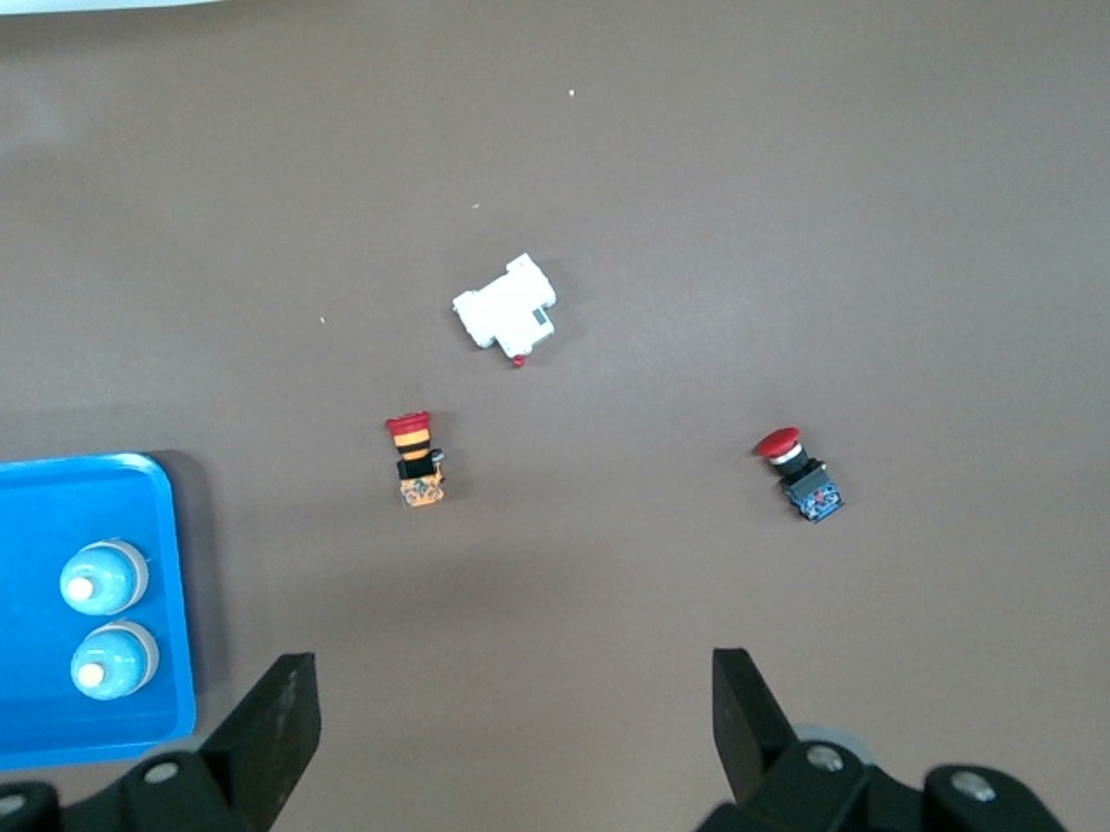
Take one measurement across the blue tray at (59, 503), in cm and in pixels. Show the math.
Actual size ≈ 26.2 cm
Opposite edges: (74, 457), (100, 760)
Size in the image = √((100 − 74)² + (760 − 457)²) = 304 px
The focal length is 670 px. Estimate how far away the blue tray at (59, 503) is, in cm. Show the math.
Distance = focal length × actual size / size in the image = 670 × 26.2 / 304 = 57.7 cm
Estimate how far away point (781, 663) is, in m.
0.594
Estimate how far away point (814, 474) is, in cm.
56.1
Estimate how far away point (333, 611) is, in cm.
59.6
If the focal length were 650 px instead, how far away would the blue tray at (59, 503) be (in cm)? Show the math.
Distance = focal length × actual size / size in the image = 650 × 26.2 / 304 = 56.0 cm
